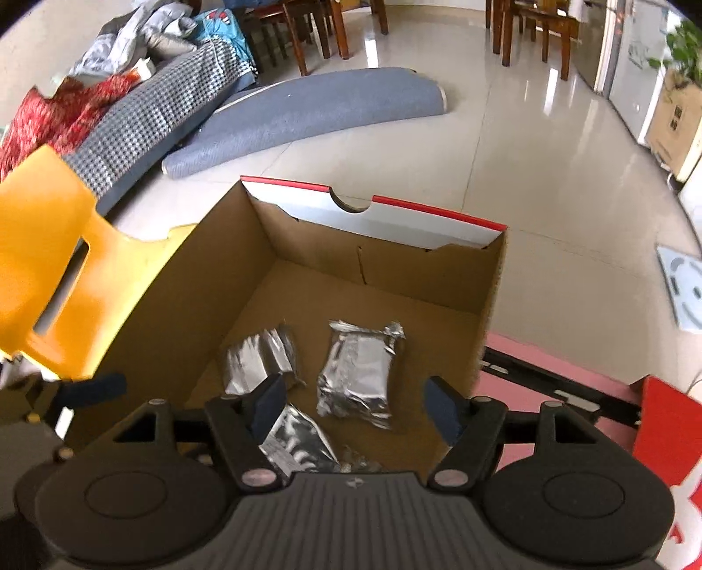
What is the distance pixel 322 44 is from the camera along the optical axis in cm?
150.4

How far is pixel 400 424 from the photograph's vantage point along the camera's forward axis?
25.4 centimetres

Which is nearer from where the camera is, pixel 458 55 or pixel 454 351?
pixel 454 351

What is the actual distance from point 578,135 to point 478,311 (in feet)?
3.82

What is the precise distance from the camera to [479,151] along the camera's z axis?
2.830 feet

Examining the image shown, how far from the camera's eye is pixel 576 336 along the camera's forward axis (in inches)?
20.96

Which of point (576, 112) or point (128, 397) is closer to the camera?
point (128, 397)

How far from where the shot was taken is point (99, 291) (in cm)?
40.3

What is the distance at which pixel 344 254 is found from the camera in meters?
0.30

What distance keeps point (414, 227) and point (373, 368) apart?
11.2 centimetres

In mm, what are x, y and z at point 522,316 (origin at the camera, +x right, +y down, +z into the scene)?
(326, 25, 574)

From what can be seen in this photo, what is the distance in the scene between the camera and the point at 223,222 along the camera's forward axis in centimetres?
27.7

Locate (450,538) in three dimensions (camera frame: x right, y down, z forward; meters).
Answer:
(0.015, 0.037, 0.040)

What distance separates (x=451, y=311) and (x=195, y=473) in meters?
0.28

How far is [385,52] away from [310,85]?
0.84 m

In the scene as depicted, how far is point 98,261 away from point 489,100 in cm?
139.4

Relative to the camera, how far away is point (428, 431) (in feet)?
0.81

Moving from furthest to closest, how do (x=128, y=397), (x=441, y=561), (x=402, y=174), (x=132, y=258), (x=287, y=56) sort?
(x=287, y=56), (x=402, y=174), (x=132, y=258), (x=128, y=397), (x=441, y=561)

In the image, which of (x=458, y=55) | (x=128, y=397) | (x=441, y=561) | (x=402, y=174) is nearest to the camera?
(x=441, y=561)

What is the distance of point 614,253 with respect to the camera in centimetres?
61.6

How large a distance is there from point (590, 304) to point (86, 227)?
94.3 cm

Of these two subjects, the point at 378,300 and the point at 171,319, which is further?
the point at 378,300

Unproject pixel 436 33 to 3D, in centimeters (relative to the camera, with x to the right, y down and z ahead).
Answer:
(62.1, -203.1, 177.5)
